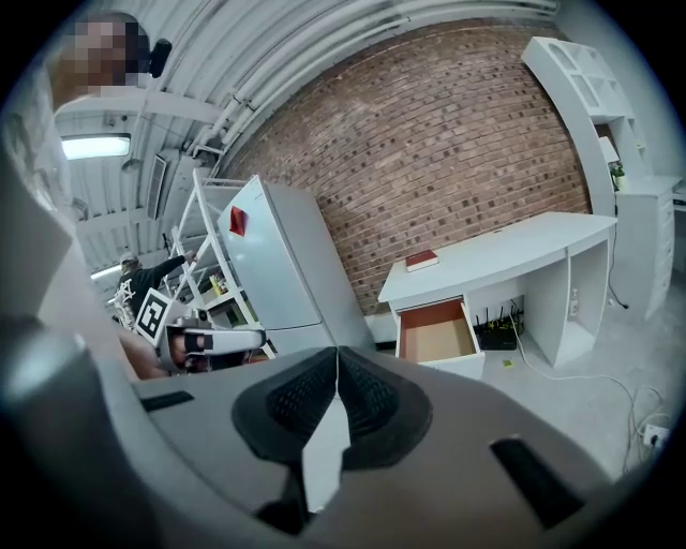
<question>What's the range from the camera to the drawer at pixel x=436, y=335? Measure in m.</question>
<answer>Roughly 0.641m</answer>
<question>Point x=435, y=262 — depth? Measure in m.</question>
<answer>Roughly 0.774m</answer>
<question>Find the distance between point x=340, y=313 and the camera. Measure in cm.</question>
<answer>Roughly 105.8cm</answer>
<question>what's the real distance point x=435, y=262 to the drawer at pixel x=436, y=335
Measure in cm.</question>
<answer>Roughly 36.6cm</answer>
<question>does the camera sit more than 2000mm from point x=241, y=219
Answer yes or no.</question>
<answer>No</answer>
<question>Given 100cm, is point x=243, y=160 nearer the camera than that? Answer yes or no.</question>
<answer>No</answer>
